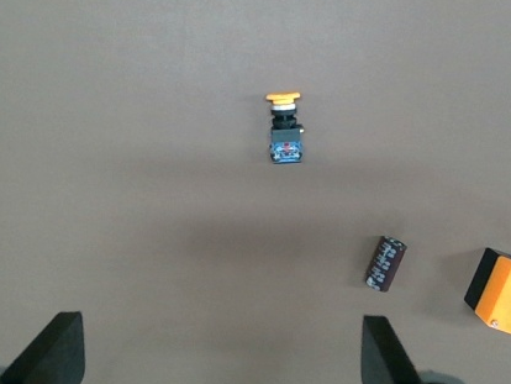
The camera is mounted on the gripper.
Query: Along the hand's up/down axis, how far is the button at (284, 129) from the gripper's pointing line?
Result: 0.043 metres up.
Query: Exercise: find the lateral displacement from the fingertips to the button at (284, 129).
Result: 0.044 metres to the right.
Query: Moving forward 0.82 metres along where it's aimed, does the hand stay short of the button at (284, 129)?
Result: No.
